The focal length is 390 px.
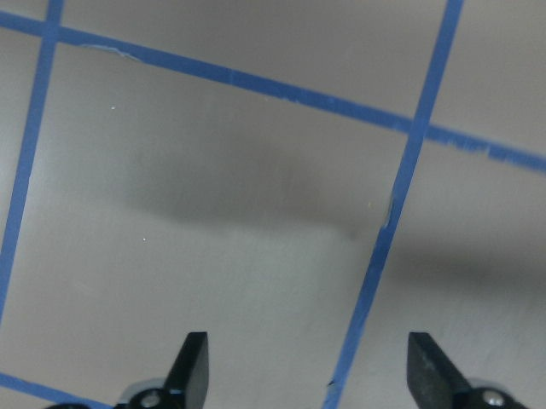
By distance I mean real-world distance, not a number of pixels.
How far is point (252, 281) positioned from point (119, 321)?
0.098 metres

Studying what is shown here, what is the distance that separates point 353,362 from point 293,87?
0.628 feet

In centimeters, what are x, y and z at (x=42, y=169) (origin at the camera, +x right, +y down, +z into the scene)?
(-15.8, -2.3, 26.5)

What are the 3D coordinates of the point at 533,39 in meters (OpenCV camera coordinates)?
(0.163, -0.105, 0.249)

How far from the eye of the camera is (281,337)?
10.75 inches

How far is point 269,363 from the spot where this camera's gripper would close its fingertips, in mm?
128

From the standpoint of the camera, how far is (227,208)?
264 millimetres

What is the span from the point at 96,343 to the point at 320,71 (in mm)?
241

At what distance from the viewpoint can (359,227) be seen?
0.862 feet

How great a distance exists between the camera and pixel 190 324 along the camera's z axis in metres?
0.274

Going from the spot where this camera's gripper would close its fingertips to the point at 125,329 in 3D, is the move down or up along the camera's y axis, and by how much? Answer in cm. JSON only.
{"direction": "down", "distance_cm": 2.9}

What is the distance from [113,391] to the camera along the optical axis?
0.919ft

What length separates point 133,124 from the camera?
10.25 inches

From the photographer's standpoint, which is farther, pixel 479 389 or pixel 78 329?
pixel 78 329

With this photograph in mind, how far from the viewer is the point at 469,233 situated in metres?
0.262

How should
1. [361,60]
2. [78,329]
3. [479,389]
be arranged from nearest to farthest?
[479,389] < [361,60] < [78,329]

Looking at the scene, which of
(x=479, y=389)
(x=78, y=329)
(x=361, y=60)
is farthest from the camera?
(x=78, y=329)

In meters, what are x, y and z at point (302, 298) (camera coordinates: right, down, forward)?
(0.018, 0.065, 0.269)

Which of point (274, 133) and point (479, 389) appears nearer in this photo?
point (479, 389)

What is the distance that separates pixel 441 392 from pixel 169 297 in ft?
0.646

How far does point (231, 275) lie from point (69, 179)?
0.417 ft

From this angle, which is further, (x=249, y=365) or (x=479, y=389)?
(x=249, y=365)

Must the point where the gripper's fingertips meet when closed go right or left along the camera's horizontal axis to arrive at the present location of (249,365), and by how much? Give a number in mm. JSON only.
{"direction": "left", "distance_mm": 31}

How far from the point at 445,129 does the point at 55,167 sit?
0.259 metres

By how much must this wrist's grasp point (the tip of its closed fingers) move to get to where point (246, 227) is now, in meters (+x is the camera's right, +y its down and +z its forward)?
(-0.032, -0.043, 0.105)

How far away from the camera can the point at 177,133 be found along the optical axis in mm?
260

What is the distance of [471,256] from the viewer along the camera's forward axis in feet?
0.865
